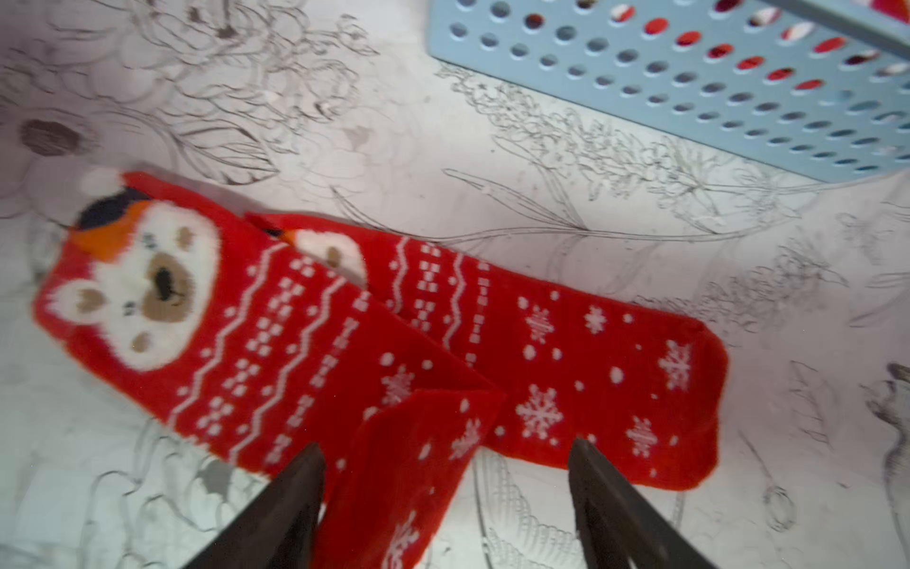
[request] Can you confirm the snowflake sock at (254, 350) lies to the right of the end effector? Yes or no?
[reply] no
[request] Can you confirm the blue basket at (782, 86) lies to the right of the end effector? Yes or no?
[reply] yes
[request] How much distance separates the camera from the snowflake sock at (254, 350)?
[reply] 0.126m
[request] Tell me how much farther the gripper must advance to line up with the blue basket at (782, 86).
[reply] 0.099m
